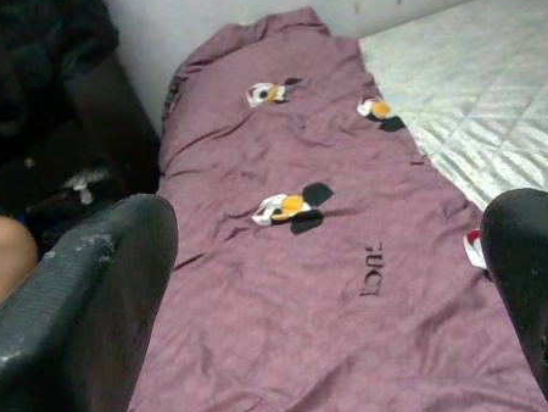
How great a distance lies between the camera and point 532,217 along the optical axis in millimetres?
81

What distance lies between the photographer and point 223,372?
1.885 ft

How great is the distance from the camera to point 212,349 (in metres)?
0.609

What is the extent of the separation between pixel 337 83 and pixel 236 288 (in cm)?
58.0

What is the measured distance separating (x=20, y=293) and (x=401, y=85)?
41.75 inches

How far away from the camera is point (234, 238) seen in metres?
0.779

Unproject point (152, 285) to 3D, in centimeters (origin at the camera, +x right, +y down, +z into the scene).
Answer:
(-2.2, 1.4, 9.1)

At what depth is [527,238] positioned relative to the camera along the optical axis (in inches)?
3.12

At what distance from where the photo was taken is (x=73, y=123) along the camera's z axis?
1.074 m

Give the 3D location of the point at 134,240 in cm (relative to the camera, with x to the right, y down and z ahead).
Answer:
(-2.2, 0.6, 8.1)

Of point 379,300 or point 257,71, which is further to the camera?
point 257,71

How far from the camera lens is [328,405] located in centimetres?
48.7

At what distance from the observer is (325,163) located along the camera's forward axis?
852mm

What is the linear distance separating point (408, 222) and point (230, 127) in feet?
1.751

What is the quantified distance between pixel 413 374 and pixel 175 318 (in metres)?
0.336

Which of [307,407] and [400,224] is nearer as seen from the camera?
[307,407]

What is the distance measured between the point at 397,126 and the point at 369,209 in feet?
0.803

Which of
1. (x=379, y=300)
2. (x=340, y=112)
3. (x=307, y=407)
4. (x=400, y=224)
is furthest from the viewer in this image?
(x=340, y=112)

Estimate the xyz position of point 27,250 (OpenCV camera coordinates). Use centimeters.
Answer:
(-44.8, 8.0, 92.7)

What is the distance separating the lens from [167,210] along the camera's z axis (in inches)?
4.02

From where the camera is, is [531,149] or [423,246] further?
[531,149]

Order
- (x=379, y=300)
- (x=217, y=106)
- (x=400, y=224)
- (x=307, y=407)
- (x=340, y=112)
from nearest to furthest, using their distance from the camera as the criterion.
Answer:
1. (x=307, y=407)
2. (x=379, y=300)
3. (x=400, y=224)
4. (x=340, y=112)
5. (x=217, y=106)

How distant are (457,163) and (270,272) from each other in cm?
33.8
